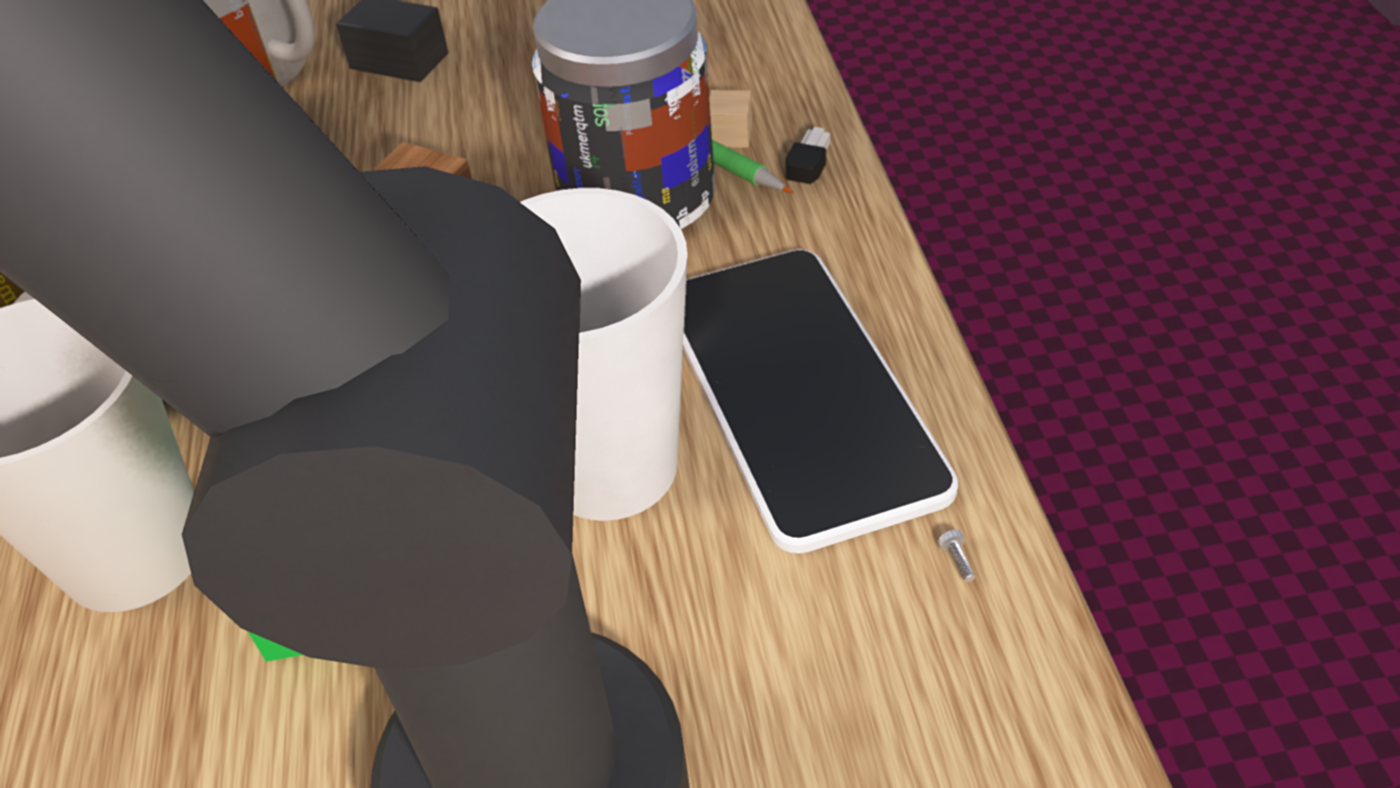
[INFO] distance from the bolt near (954,546) to the cup near (92,476): 30.0 centimeters
[INFO] the plug near (808,157) farther than the bolt near (954,546) by: 15.7 centimeters
[INFO] closer one (the block near (393,38), the cup near (92,476)): The cup
[INFO] real distance the block near (393,38) to pixel (184,427): 26.6 centimeters
[INFO] depth at pixel (1137,311): 171.3 centimeters
